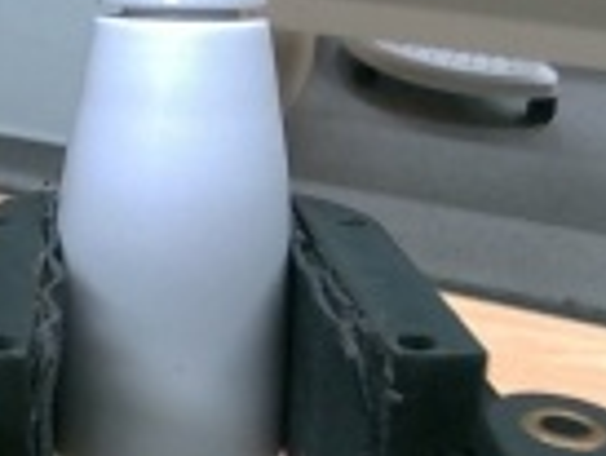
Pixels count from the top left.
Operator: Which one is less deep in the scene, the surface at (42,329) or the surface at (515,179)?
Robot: the surface at (42,329)
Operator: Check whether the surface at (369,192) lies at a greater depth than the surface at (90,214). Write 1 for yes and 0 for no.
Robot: 1
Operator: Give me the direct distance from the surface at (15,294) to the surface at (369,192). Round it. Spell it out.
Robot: one hundred sixty-two centimetres
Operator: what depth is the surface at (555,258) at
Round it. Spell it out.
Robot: one hundred fifty-eight centimetres
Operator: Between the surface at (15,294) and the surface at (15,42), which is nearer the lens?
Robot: the surface at (15,294)
